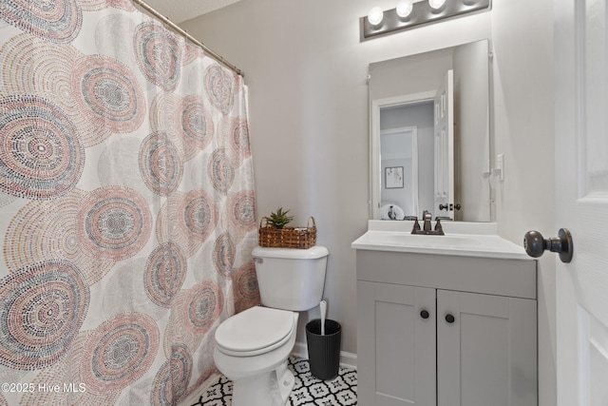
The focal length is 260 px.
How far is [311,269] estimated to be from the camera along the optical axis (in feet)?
5.16

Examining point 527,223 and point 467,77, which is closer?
point 527,223

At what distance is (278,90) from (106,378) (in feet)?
5.89

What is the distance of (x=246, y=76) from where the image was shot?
6.30 feet

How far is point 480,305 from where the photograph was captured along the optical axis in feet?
3.10

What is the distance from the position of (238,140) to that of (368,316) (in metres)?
1.36

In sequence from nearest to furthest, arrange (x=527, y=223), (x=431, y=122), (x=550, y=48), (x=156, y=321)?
(x=550, y=48)
(x=527, y=223)
(x=156, y=321)
(x=431, y=122)

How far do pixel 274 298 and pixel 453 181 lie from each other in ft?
4.09

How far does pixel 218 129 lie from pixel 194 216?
22.4 inches

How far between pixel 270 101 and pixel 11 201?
4.74ft

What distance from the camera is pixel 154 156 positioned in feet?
4.00

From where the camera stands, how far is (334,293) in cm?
168

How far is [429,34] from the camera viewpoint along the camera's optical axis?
4.73ft

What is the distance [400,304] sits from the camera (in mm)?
1062

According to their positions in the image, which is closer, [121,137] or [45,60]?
[45,60]

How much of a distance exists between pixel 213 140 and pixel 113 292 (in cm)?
94

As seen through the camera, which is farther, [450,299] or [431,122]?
[431,122]

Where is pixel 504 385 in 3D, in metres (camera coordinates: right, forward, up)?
(0.71, 0.91, -0.65)

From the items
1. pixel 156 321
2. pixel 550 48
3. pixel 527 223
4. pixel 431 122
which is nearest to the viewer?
pixel 550 48

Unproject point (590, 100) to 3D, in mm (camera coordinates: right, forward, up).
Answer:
(455, 408, 163)

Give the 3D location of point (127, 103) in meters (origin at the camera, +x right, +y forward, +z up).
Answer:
(-0.76, 1.11, 0.43)

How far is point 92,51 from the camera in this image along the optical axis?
100 centimetres

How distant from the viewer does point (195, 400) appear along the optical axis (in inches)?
55.0
